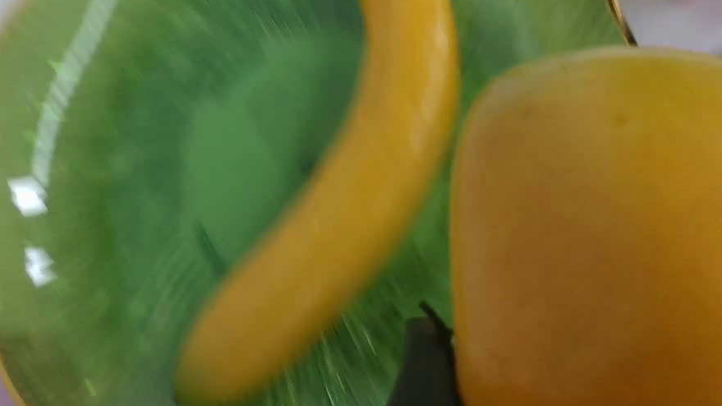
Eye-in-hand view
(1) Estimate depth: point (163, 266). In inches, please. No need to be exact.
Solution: Approximately 11 in.
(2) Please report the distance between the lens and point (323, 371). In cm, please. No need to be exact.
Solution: Depth: 26 cm.
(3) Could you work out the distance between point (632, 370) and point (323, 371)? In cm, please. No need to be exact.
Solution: Best guess: 19 cm.
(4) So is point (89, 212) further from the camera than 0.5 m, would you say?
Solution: No
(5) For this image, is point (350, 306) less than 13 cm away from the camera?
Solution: No
